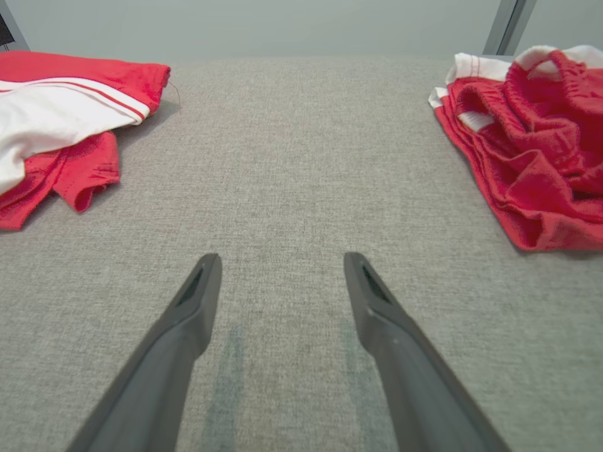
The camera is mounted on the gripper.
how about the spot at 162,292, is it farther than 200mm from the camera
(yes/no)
No
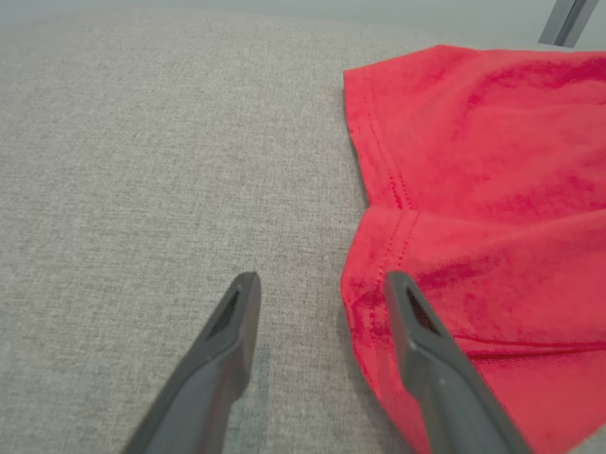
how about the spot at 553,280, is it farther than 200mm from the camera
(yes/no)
No
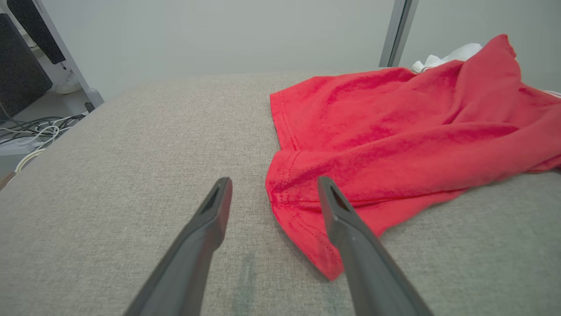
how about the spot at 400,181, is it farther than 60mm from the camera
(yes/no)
Yes
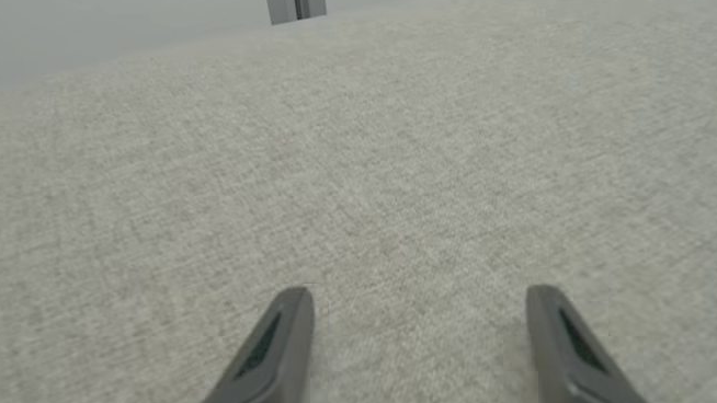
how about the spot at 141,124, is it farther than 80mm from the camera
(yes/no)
Yes
